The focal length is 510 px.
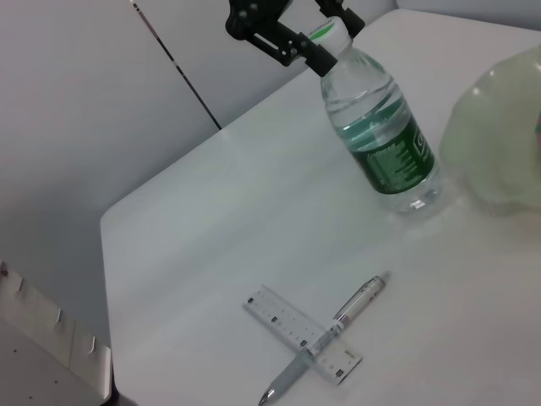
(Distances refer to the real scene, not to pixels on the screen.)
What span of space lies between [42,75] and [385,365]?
60.4 centimetres

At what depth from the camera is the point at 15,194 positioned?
2.500 ft

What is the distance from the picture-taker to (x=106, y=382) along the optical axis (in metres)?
1.646

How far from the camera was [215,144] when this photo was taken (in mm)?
799

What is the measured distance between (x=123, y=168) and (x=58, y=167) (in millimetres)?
94

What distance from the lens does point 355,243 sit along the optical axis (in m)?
0.475

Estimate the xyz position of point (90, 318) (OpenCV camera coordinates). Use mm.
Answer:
(-321, 198, 895)

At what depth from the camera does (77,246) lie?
2.731 feet

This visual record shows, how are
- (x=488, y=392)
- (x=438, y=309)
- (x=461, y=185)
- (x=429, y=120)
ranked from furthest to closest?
(x=429, y=120), (x=461, y=185), (x=438, y=309), (x=488, y=392)

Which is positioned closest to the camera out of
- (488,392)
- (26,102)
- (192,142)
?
(488,392)

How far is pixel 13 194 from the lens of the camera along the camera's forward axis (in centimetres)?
76.1

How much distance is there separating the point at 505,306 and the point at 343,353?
0.119m

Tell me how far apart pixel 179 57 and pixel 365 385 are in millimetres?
584

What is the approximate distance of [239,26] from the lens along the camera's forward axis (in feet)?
1.174

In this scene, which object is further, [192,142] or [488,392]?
[192,142]

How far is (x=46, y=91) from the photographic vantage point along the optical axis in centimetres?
72.3

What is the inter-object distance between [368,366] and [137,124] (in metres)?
0.562

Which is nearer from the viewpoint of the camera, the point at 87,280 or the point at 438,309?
the point at 438,309

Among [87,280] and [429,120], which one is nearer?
[429,120]

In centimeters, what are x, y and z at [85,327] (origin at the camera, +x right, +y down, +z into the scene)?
(-33.0, 21.4, 89.8)

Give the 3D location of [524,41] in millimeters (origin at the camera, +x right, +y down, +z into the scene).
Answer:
(281, -185, 585)

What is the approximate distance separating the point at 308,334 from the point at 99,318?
0.603 metres

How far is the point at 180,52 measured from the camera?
2.551 ft
